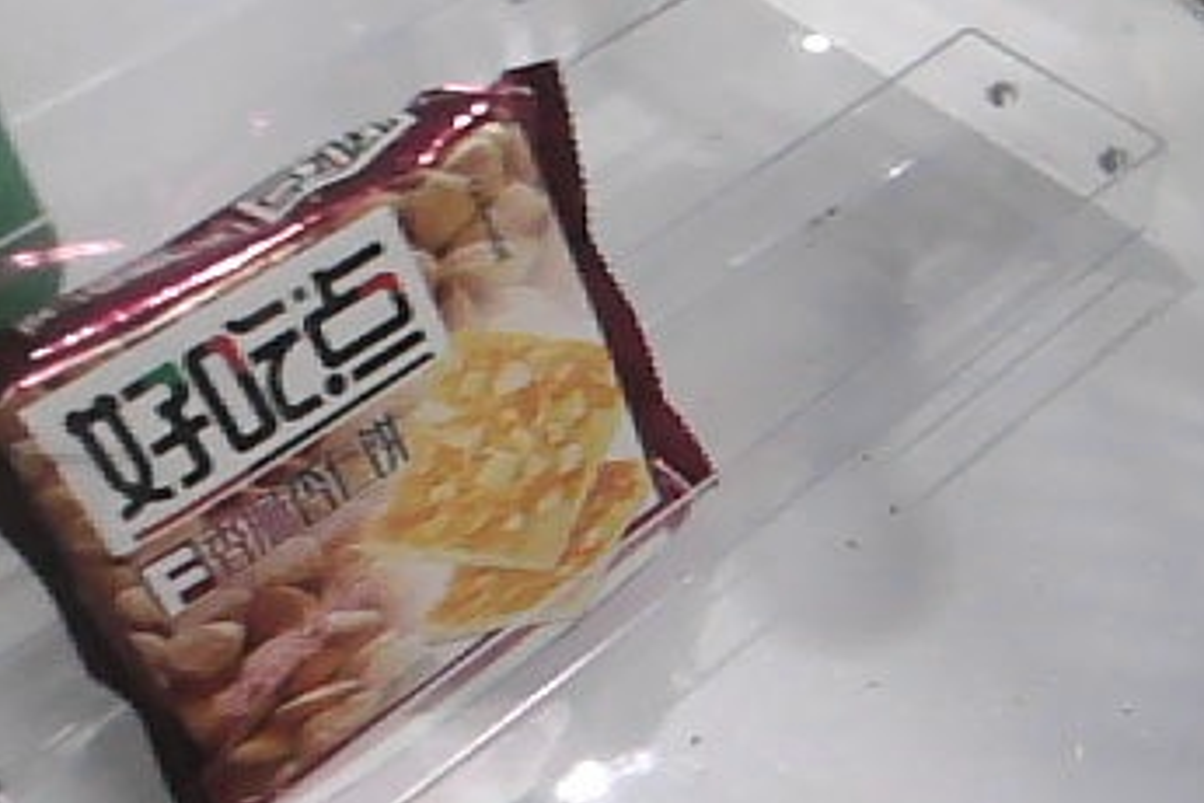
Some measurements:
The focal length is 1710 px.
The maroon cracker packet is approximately 5in in width.
